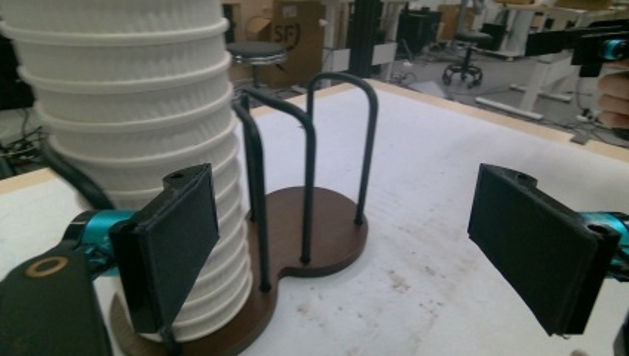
Quick check: how far is point (201, 238) from point (420, 48)? (in centimeters)
=> Estimated: 403.2 cm.
From where this photo was taken, how far away is point (227, 39)? (in centimeters)
=> Around 264.8 cm.
How far is point (508, 321) from where the picture was taken? (in centimeters)
=> Looks like 22.1 cm.
